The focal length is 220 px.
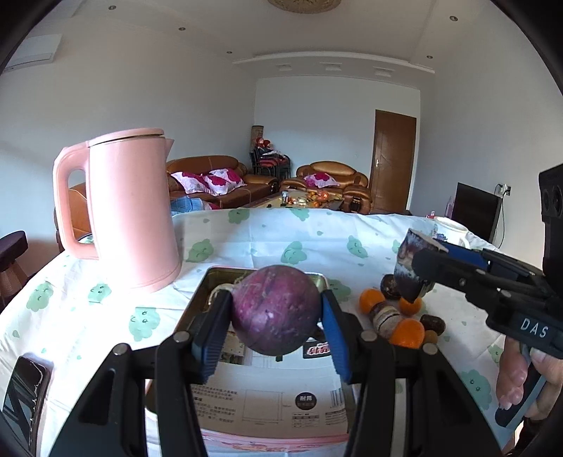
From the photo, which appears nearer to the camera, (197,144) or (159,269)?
(159,269)

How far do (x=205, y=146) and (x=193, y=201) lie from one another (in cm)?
212.2

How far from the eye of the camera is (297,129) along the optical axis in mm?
4059

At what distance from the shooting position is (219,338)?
86 millimetres

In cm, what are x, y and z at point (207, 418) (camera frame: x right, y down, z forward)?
(-5.5, 14.6, 12.4)

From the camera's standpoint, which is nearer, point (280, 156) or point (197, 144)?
point (197, 144)

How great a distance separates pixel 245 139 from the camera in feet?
13.653

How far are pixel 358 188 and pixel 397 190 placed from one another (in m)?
1.146

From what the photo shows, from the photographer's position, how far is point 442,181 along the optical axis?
7.856 ft

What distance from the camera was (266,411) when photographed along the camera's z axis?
139 mm

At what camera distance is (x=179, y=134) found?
102.57 inches

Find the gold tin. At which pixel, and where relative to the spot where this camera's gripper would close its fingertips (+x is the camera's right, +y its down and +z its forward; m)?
(197, 302), offset (-0.086, 0.035, 0.091)

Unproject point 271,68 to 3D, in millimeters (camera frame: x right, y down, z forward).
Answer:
(-72, -3461, 3291)

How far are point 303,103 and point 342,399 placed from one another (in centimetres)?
477.1

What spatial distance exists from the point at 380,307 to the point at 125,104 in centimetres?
286.4

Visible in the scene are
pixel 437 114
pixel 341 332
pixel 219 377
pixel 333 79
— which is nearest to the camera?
pixel 341 332

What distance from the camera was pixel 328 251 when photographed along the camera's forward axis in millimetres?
422

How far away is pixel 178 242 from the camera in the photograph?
389 mm
